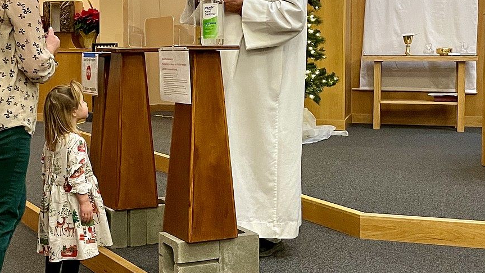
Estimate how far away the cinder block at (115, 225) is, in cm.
321.9
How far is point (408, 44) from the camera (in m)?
6.906
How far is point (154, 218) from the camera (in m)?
3.287
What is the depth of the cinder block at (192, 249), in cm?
262.5
